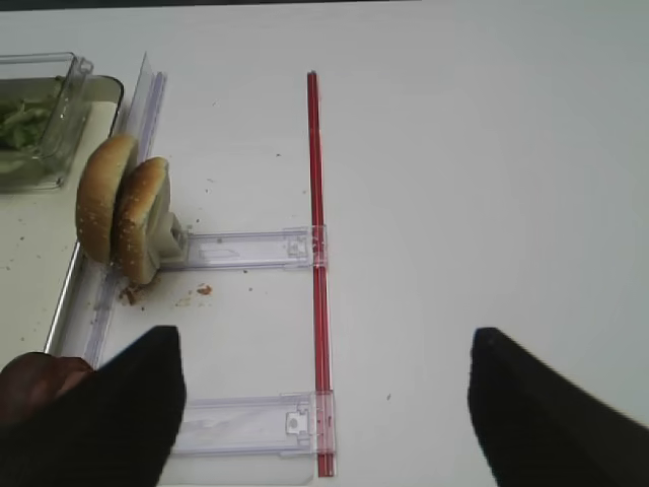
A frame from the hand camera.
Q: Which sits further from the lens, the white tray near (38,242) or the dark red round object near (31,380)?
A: the white tray
